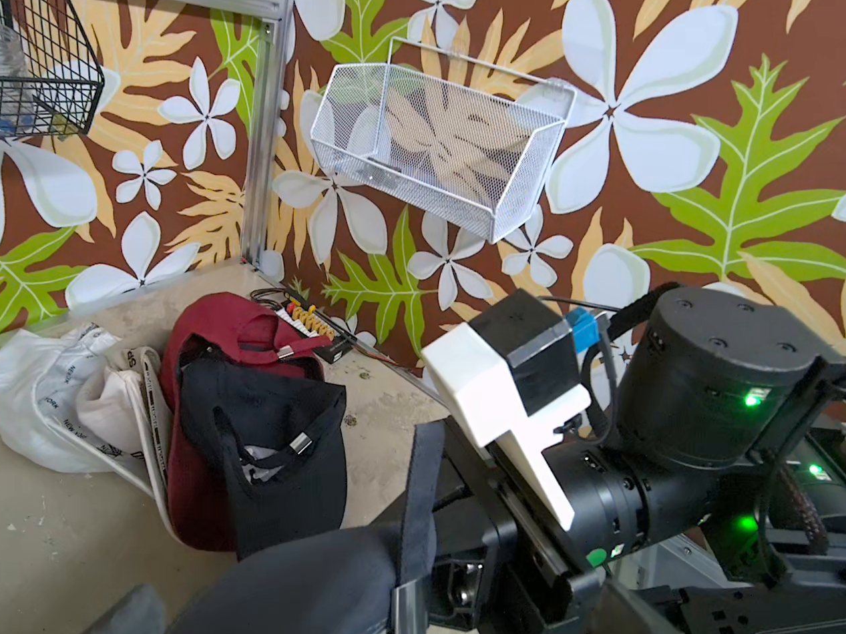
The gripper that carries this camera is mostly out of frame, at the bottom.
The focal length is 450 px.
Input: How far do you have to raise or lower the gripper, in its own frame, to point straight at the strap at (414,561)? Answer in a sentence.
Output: For the arm to point straight at the strap at (414,561), its up/down shift in the gripper's frame is 5.4 cm down.
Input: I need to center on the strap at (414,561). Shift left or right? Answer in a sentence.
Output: Relative to my fingers, the strap at (414,561) is on my right.
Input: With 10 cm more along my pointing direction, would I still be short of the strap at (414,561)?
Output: Nope
